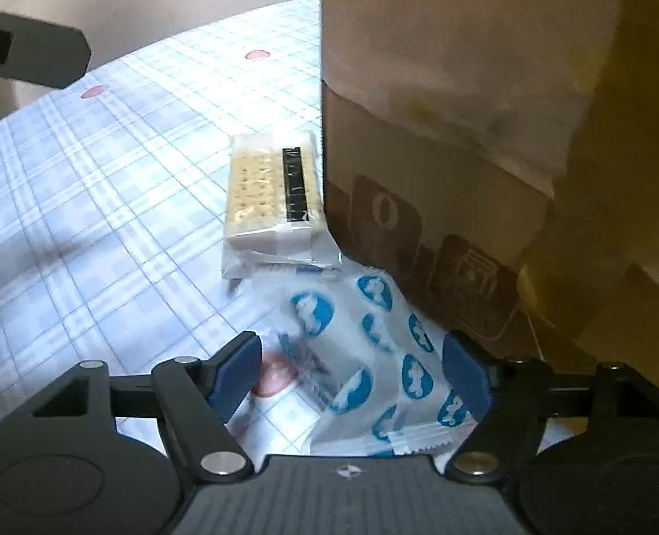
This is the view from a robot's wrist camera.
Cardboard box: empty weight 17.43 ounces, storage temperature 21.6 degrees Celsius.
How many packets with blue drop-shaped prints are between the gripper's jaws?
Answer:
There is one such packet between the jaws.
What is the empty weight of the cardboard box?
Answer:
The empty weight of the cardboard box is 17.43 ounces.
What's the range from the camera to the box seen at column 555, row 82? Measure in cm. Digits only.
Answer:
8.6
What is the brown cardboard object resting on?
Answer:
It is resting on a surface covered with a light blue and white checked cloth.
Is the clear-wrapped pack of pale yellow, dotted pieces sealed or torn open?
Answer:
The clear wrapper looks sealed around the pieces.
